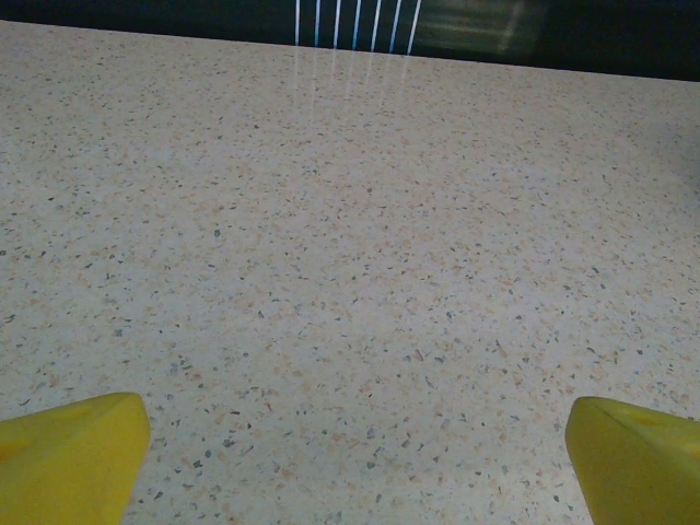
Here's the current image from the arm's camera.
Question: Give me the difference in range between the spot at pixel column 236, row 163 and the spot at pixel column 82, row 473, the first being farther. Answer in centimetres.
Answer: 19.4 cm

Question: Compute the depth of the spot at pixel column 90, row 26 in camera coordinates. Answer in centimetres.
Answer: 39.1 cm

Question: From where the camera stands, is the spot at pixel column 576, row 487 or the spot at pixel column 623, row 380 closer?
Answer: the spot at pixel column 576, row 487

